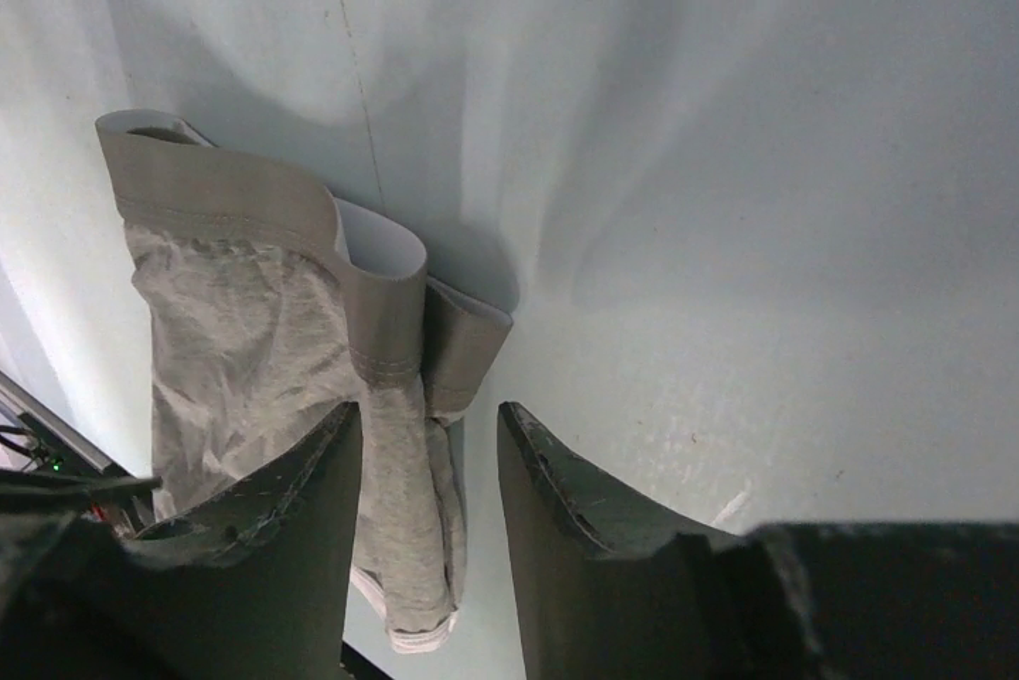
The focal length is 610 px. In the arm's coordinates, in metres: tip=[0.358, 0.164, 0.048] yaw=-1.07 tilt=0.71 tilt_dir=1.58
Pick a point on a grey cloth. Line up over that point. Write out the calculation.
Grey cloth: pixel (309, 322)
Going straight down, the gripper lands at: (485, 366)
Error right in the image ≈ -0.066 m
Error up in the image ≈ -0.007 m (as if seen from straight overhead; perspective puts the point's pixel above the landing spot)
Image right, in the arm's axes = (cos(yaw), sin(yaw)) = (cos(-1.07), sin(-1.07)) = (0.480, -0.877)
Image up, in the arm's axes = (-sin(yaw), cos(yaw)) = (0.877, 0.480)
Move = error right × image right + error up × image up = -0.066 × (0.480, -0.877) + (-0.007) × (0.877, 0.480) = (-0.038, 0.055) m
Goal = tip + move = (0.358, 0.164) + (-0.038, 0.055) = (0.320, 0.219) m
Length of the move = √((-0.038)² + 0.055²) = 0.067 m
Lined up before moving (within 0.02 m)? 0.067 ≥ 0.02, so no
